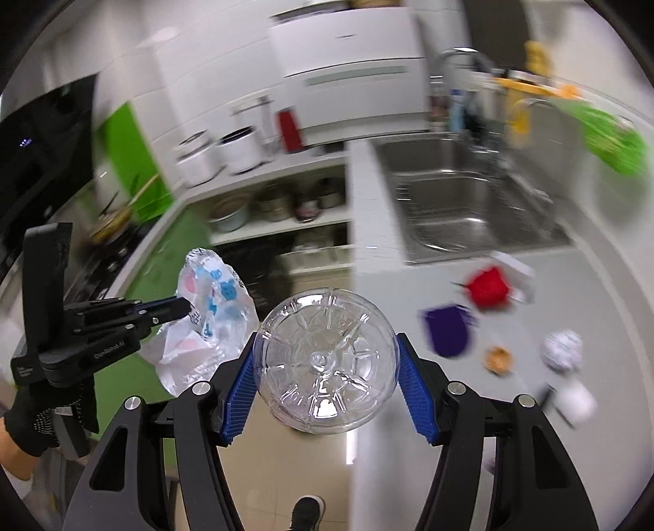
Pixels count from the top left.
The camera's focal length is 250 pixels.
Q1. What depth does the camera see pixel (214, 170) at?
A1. Maybe 1240 mm.

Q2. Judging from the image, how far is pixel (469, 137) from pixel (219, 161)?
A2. Estimated: 1304 mm.

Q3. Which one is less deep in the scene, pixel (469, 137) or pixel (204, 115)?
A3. Pixel (469, 137), by the look of it.

